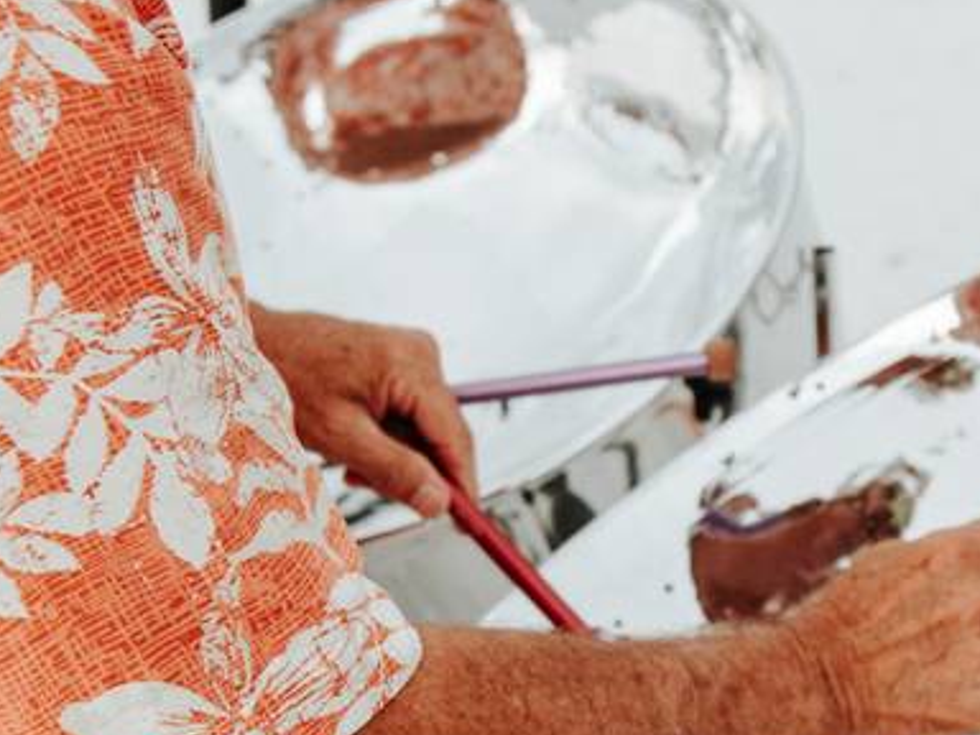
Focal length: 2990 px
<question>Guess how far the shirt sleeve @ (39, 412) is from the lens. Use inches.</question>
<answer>It's about 34.8 inches away.</answer>
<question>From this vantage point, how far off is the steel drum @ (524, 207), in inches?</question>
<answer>The depth is 81.6 inches.</answer>
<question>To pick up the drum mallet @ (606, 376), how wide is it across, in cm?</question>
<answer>I'd estimate 1.3 centimetres.</answer>
